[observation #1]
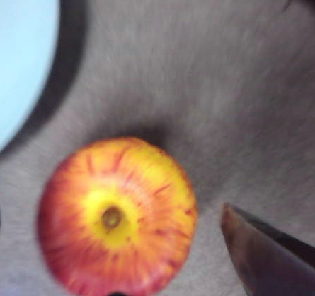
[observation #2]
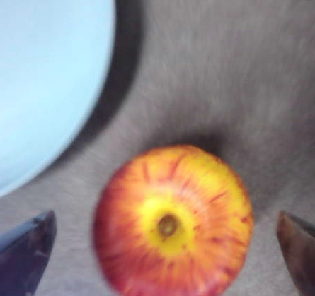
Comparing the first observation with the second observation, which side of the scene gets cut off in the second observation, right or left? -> right
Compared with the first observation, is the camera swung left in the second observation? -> yes
